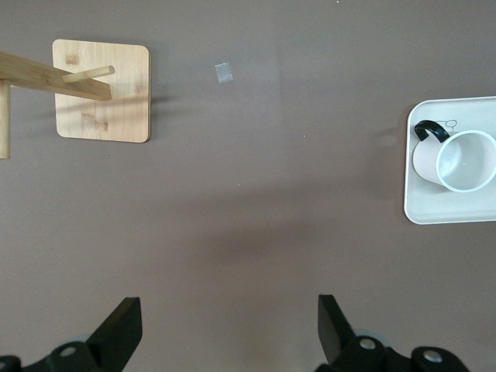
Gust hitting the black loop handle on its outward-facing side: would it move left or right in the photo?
Left

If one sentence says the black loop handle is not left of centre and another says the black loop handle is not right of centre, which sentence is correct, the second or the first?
The first

